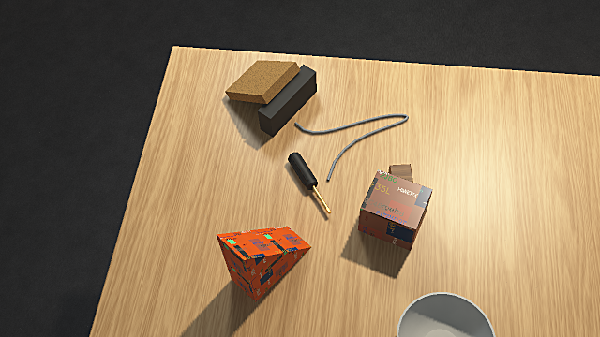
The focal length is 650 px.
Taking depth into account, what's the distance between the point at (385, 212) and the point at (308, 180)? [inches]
6.5 inches.
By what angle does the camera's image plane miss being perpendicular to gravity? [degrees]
31°.
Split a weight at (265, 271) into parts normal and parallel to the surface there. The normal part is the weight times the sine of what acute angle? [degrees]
0°.
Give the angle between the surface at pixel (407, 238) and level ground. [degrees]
90°.
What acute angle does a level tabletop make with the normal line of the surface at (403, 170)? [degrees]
90°.
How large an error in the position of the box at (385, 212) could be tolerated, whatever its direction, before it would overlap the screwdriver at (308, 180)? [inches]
2.0 inches.
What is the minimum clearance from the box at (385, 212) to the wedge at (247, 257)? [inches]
3.3 inches.
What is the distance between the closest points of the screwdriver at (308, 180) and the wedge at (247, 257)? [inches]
2.4 inches.
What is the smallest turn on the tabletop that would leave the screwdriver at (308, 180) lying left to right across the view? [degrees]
61°.
